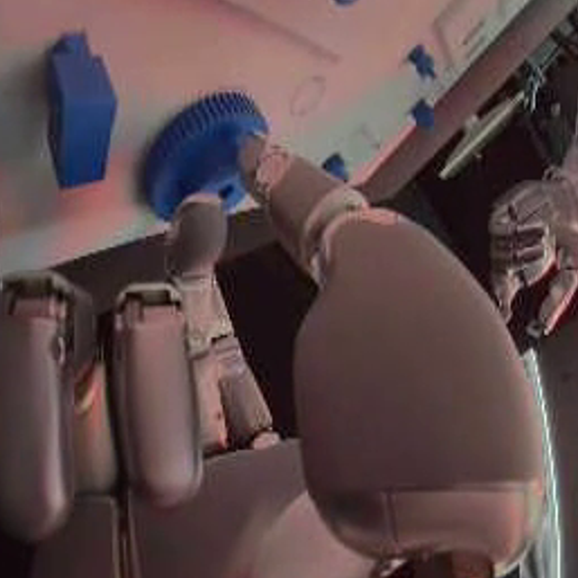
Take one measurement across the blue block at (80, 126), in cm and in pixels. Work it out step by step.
Actual span ≈ 3.2 cm
Edges: (80, 32), (80, 187)
Apparent span = 187 − 32 = 155 px
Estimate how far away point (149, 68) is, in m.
0.079
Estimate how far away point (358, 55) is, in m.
0.145
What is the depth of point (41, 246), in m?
0.103
